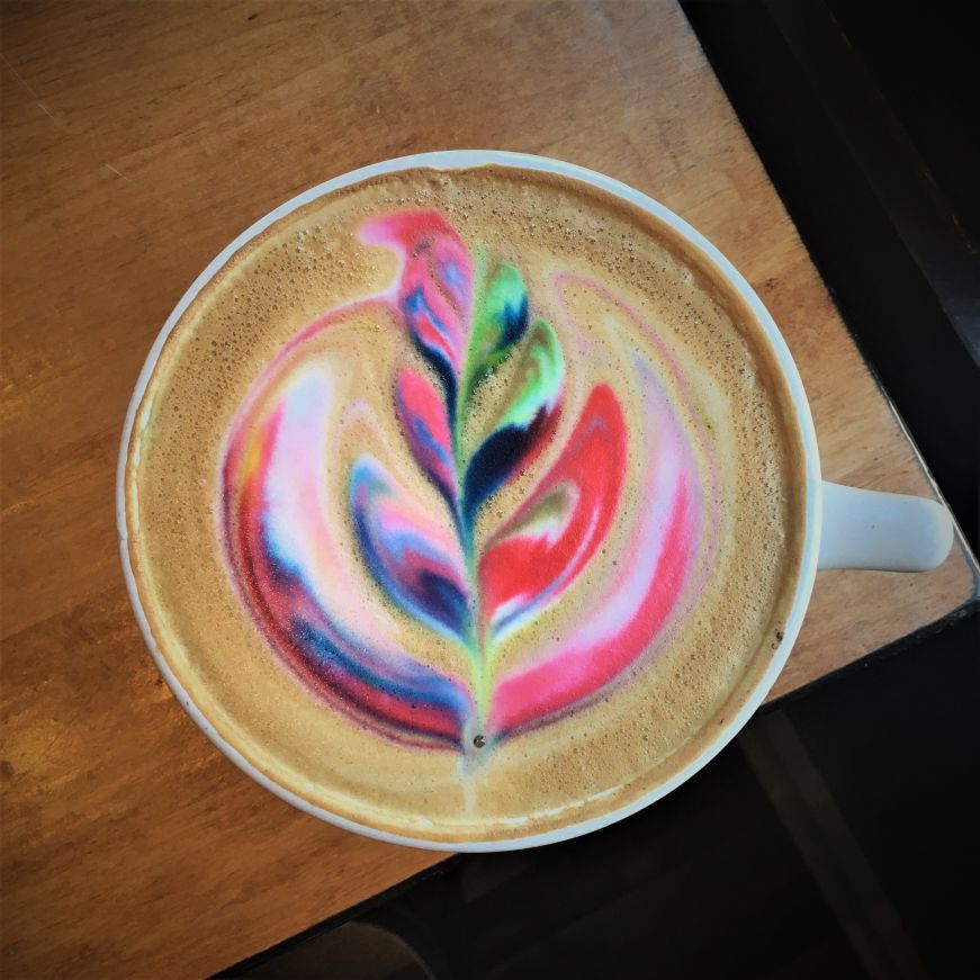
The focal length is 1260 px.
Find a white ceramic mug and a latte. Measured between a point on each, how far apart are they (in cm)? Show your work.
White ceramic mug: pixel (825, 538), depth ~ 19.8 cm
Latte: pixel (469, 504), depth ~ 19.6 cm
Offset across the image ~ 5.6 cm
Depth offset = 19.8 - 19.6 = 0.2 cm
Straight-line distance = sqrt(offset across the image**2 + depth offset**2) = sqrt(5.6**2 + 0.2**2) = 5.6 cm
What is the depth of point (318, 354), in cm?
19.4
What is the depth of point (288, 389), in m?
0.19
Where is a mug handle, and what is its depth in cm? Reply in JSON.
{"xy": [882, 531], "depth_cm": 19.8}
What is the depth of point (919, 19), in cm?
22.7
